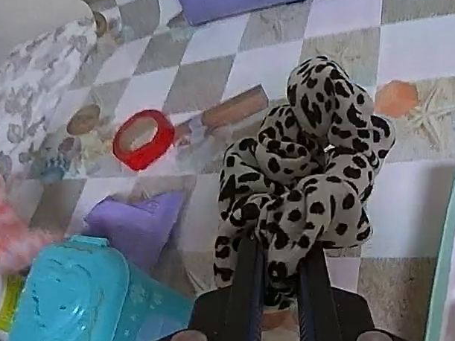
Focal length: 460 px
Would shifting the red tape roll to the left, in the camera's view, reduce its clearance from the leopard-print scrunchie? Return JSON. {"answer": "no"}
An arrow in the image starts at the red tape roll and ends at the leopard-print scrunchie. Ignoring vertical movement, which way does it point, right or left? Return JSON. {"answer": "right"}
